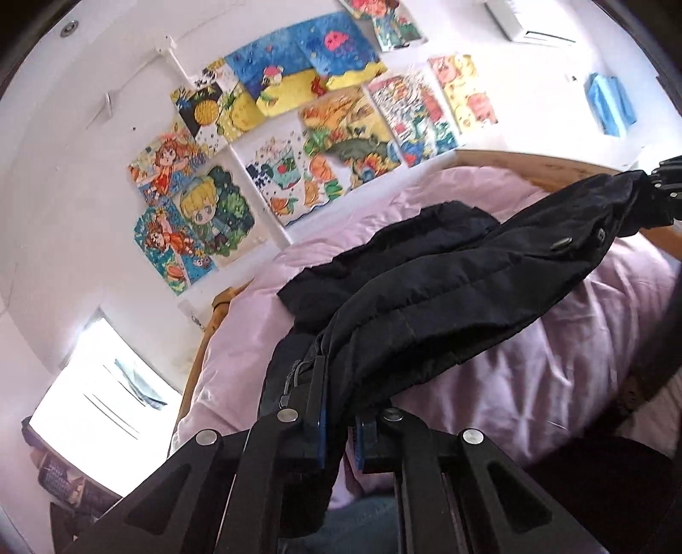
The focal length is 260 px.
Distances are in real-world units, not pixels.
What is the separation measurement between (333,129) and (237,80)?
1.371 feet

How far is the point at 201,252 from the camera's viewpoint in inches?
37.03

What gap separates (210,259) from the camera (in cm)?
96.3

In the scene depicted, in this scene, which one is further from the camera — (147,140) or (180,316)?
(180,316)

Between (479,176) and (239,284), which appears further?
(239,284)

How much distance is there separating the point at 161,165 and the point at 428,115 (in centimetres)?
107.0

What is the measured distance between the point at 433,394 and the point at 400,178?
91.1 cm

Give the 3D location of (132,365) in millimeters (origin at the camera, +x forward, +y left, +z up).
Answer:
(1143, 1186, -402)

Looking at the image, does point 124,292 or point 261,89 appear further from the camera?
point 124,292

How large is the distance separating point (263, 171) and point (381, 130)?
1.548 feet

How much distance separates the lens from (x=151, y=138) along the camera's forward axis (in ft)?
2.244

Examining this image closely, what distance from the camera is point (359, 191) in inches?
37.40

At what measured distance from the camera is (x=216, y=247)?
94.6 cm

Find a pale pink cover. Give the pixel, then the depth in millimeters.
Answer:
(554,383), 209 millimeters

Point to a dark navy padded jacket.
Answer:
(426, 298)

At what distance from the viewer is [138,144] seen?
2.228ft

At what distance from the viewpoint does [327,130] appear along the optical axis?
821mm

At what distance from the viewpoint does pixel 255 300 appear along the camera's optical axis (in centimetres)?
71.2

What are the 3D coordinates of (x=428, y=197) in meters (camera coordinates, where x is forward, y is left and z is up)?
(0.777, -0.298, 0.322)
